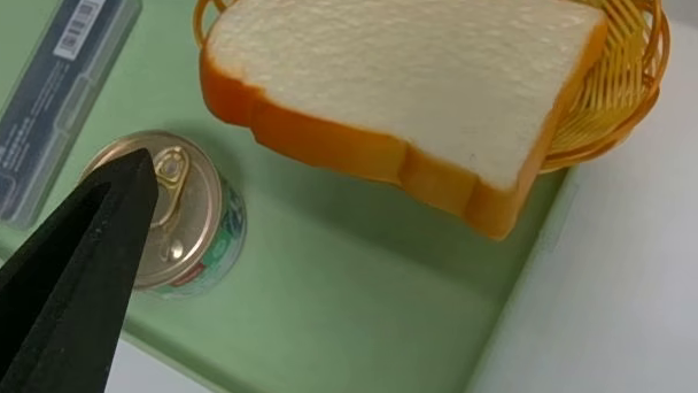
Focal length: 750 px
<question>distance from camera to the point at (602, 228)?</question>
<answer>around 29.6 cm</answer>
<question>Give me the direct distance from the green tray @ (346, 326) to the small round wicker dish @ (621, 5).</question>
<answer>around 16.5 cm</answer>
<question>Order the grey case @ (49, 97) and the small round wicker dish @ (621, 5) by distance to the camera: which is closest?</question>
<answer>the small round wicker dish</answer>
<question>What's the range from the camera to the tin can @ (191, 216)?</question>
<answer>around 29.7 cm</answer>
<question>the depth at the point at (132, 243)?</question>
<answer>around 11.0 cm</answer>
<question>depth of the bread slice @ (403, 62)</question>
<answer>around 25.8 cm</answer>
<question>For the log: distance between the bread slice @ (403, 62) and the point at (132, 243)?</question>
<answer>around 16.6 cm</answer>
<question>Need depth of the green tray @ (346, 326) from the camera.</question>
<answer>around 30.5 cm</answer>
